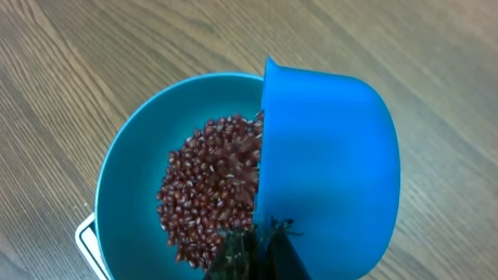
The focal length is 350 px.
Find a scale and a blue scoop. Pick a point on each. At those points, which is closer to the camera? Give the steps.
Scale: at (87, 240), depth: about 31.0 cm
Blue scoop: at (330, 152), depth: about 10.9 cm
Comparison: 10.9 < 31.0
Closer to the camera: blue scoop
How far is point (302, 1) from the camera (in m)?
0.351
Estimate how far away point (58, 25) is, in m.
0.371
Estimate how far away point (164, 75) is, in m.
0.349
